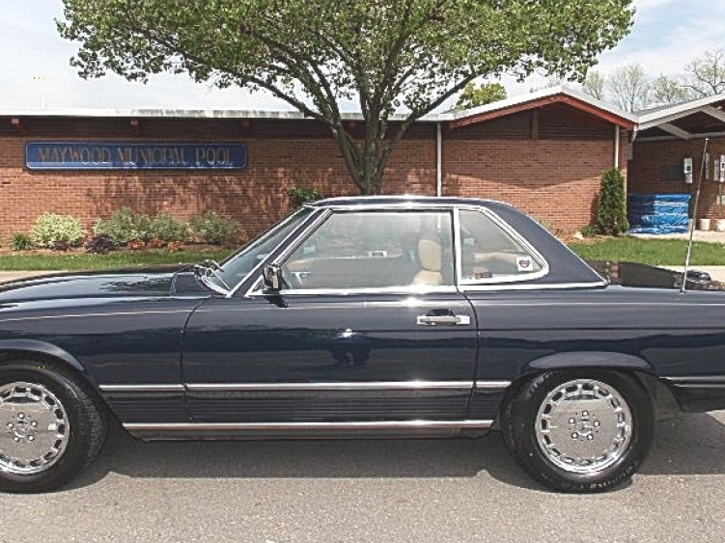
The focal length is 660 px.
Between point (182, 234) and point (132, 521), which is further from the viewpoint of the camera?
point (182, 234)

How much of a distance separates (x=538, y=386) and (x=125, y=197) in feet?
46.8

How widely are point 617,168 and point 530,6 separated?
705 centimetres

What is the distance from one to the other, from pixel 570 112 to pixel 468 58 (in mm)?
6694

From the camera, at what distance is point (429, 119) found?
16163 mm

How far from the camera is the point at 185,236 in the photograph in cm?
1541

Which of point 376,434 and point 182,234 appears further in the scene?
point 182,234

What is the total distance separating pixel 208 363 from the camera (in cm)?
327

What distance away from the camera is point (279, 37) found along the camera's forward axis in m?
12.2

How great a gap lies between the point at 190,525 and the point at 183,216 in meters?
13.7

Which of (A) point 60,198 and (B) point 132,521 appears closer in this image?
(B) point 132,521

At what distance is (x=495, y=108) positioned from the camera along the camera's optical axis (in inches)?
648

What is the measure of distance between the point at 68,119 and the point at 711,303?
1512 centimetres

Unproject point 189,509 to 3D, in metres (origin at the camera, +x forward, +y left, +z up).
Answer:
(3.19, 0.84, -1.16)

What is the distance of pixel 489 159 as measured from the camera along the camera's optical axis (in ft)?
56.2

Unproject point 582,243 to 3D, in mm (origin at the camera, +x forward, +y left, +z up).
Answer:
(16307, -5371, 690)

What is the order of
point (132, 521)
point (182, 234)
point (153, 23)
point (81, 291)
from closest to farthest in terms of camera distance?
point (132, 521), point (81, 291), point (153, 23), point (182, 234)

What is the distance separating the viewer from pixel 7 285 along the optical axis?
400cm

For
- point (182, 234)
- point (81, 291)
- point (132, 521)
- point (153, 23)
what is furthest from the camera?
point (182, 234)

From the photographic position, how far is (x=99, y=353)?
3.25 metres

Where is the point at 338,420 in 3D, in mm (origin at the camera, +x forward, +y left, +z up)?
(3370, 125, -757)

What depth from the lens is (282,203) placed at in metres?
16.4

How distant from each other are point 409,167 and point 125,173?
7048 mm
